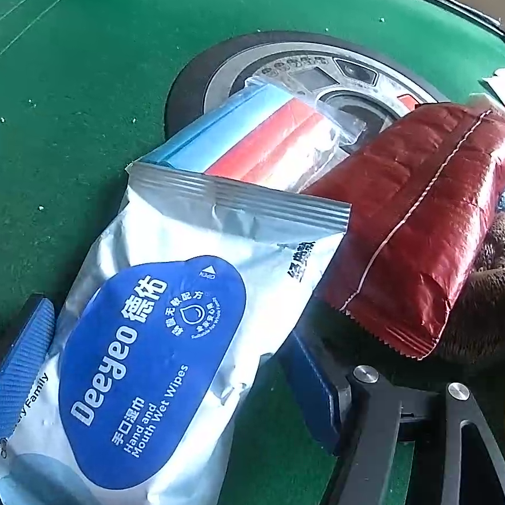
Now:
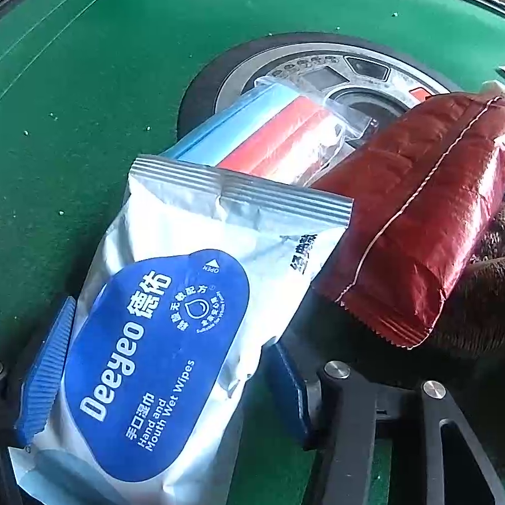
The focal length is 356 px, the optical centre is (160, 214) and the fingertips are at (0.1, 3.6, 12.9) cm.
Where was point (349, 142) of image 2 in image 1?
[343, 147]
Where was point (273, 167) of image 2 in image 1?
[267, 171]
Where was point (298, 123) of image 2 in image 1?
[293, 126]
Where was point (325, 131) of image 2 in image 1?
[319, 135]
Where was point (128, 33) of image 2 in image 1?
[110, 21]
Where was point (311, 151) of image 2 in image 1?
[306, 156]
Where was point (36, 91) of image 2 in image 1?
[12, 77]
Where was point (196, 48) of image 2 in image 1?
[183, 41]
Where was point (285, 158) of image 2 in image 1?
[280, 162]
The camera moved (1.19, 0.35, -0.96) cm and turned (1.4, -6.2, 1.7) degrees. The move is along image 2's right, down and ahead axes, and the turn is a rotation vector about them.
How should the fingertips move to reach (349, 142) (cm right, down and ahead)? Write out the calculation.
Same point in image 1: (343, 147)
Lens distortion: significant, but it mostly cancels in the depth
Corrected for the turn = (343, 147) rotated by (-1.4, 6.2, -1.7) degrees = (392, 146)
Parallax in x = 392 - 349 = 43 px
Pixels from centre = 392 - 160 = 232 px
Depth = (focal length * move right - pixels from centre * move ahead) / parallax = (356 * 1.19 - 232 * (-0.96)) / 43 = (423.64 - (-222.72)) / 43 = 646.36 / 43 = 15.0 cm
Right of the camera ≈ 9.1 cm
Down from the camera ≈ -3.5 cm
From the fingertips = (right, down, depth) - fingertips = (9.1, -3.5, 15.0) - (0.1, 3.6, 12.9) = (9.0, -7.1, 2.1) cm
Between the fingers? no
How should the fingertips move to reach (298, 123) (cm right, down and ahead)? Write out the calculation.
Same point in image 1: (293, 126)
Lens distortion: significant, but it mostly cancels in the depth
Corrected for the turn = (293, 126) rotated by (-1.4, 6.2, -1.7) degrees = (335, 127)
Parallax in x = 335 - 298 = 37 px
Pixels from centre = 335 - 160 = 175 px
Depth = (focal length * move right - pixels from centre * move ahead) / parallax = (356 * 1.19 - 175 * (-0.96)) / 37 = (423.64 - (-168)) / 37 = 591.64 / 37 = 16.0 cm
Right of the camera ≈ 6.8 cm
Down from the camera ≈ -4.5 cm
From the fingertips = (right, down, depth) - fingertips = (6.8, -4.5, 16.0) - (0.1, 3.6, 12.9) = (6.7, -8.1, 3.1) cm
Between the fingers? no
